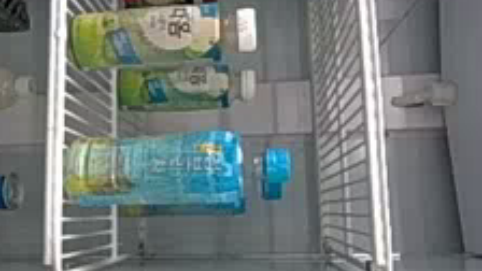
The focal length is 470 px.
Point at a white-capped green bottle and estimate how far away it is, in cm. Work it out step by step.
Position in the image: (192, 87)
Opposite edges: (119, 88), (254, 88)
Size in the image = 254 - 119 = 135 px
Physical size ≈ 17.2 cm
Depth = focal length · physical size / size in the image = 470 · 17.2 / 135 = 59.9 cm
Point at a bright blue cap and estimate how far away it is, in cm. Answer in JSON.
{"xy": [278, 158], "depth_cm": 42.4}
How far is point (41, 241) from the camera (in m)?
0.75
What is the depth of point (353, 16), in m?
0.46
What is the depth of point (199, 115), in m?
0.76
